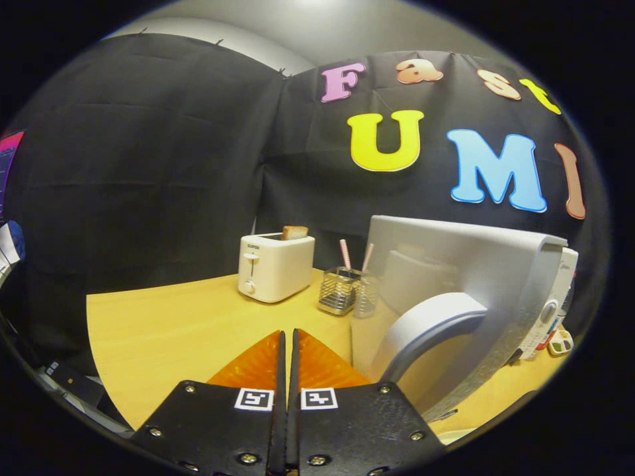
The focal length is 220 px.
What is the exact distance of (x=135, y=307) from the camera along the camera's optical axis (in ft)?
1.06

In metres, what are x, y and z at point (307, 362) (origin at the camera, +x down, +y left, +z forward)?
(0.074, 0.003, 0.096)

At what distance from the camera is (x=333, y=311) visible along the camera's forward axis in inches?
17.99

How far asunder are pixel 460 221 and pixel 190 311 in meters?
0.78

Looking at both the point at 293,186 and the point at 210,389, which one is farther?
the point at 293,186

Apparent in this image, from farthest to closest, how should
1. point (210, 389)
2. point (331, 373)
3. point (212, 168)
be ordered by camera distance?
1. point (212, 168)
2. point (331, 373)
3. point (210, 389)

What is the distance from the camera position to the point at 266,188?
1.00m

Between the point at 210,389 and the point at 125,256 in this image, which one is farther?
the point at 125,256

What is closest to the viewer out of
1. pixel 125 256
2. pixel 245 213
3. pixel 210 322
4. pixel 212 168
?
pixel 210 322

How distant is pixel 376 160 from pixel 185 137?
2.532ft

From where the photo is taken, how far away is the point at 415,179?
2.124ft

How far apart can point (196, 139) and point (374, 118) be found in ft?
2.45

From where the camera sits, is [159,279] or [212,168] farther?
[212,168]

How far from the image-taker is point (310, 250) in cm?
59.8

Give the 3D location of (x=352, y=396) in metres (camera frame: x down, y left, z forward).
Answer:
(0.068, -0.016, 0.060)

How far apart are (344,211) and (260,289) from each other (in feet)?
1.55

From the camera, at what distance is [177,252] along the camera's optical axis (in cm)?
75.5

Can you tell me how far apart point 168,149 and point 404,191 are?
2.967 feet

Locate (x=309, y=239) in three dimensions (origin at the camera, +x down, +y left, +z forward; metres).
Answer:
(0.005, 0.020, 0.589)

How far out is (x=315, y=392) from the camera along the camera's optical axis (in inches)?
2.49

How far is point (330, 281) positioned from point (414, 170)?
1.650 feet

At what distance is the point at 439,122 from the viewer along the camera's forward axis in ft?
1.89

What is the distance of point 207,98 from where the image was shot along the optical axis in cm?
69.7
